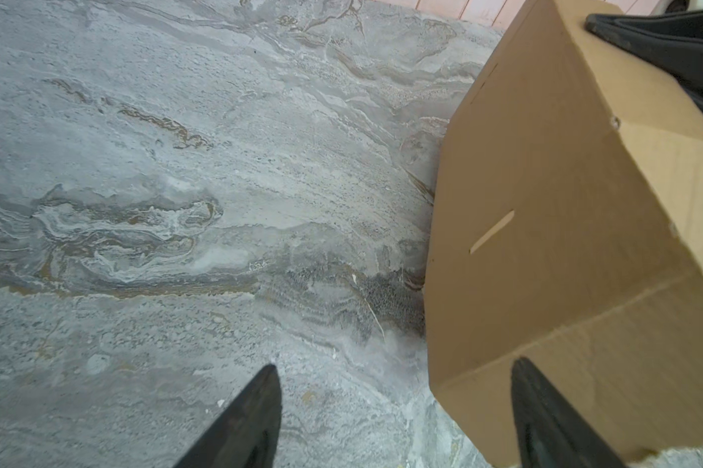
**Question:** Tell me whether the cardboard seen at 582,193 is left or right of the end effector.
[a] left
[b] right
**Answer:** b

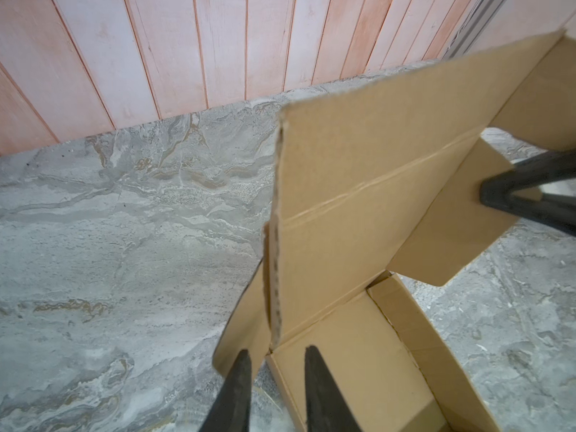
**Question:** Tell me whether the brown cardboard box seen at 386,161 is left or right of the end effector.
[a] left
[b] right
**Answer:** b

